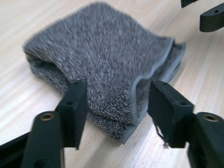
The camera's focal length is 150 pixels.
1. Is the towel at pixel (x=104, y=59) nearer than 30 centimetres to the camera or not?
Yes.
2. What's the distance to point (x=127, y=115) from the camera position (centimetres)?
Roughly 12.5 centimetres.
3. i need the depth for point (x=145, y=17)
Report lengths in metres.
0.260 metres or so.
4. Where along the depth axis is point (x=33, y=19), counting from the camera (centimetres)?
Approximately 21.5 centimetres.
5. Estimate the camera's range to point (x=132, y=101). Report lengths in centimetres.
That's 12.7 centimetres.
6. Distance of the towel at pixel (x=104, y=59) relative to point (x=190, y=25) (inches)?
I'd say 7.5 inches.
